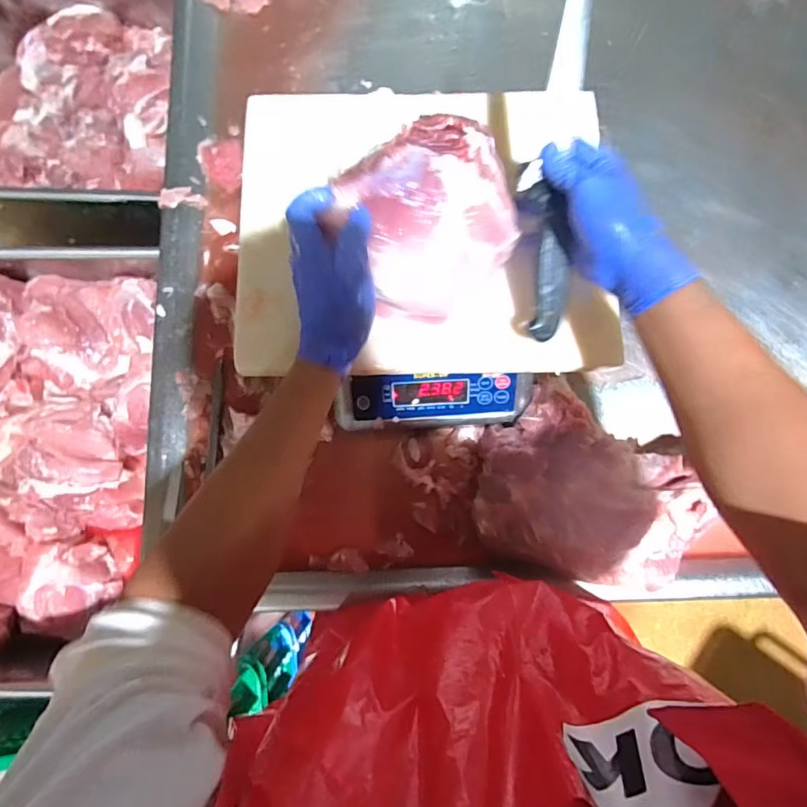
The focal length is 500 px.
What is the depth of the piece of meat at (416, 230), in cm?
42.3
